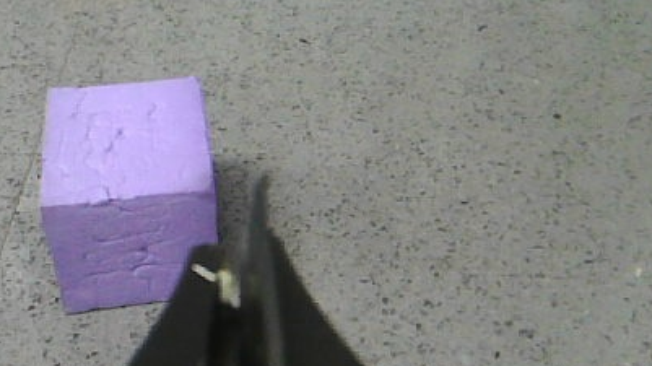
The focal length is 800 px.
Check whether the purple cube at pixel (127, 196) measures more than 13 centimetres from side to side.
nope
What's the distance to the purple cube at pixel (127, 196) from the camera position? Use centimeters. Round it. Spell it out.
twenty-six centimetres
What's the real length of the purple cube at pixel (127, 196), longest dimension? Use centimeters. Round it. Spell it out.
eight centimetres
